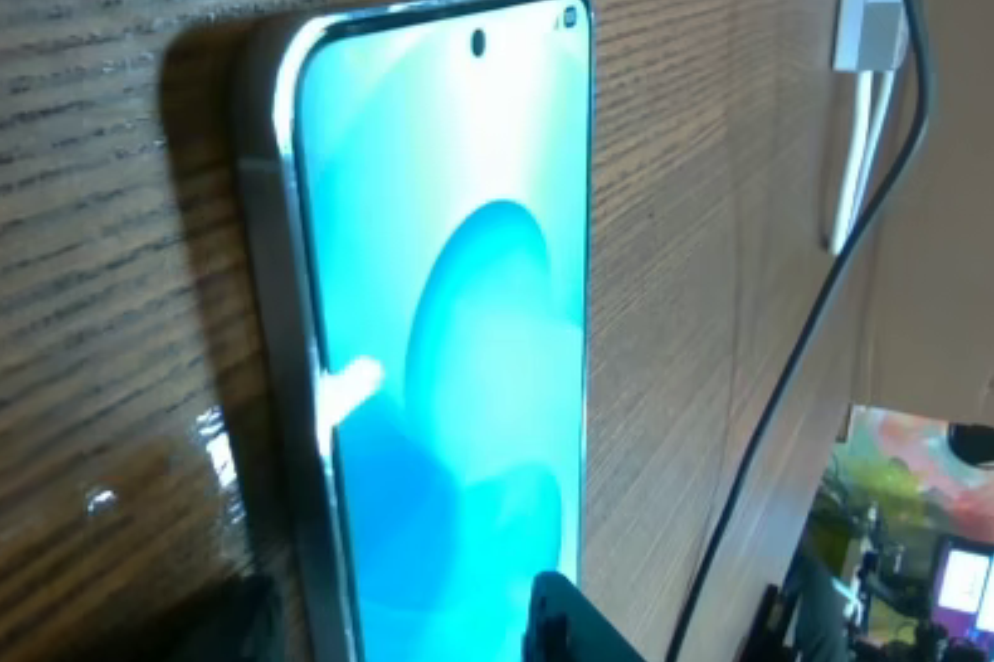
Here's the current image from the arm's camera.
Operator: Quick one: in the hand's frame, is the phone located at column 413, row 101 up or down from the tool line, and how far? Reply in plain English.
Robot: Move 5.5 centimeters up.
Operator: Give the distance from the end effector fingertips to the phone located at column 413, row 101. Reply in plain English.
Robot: My estimate: 5.9 centimeters.
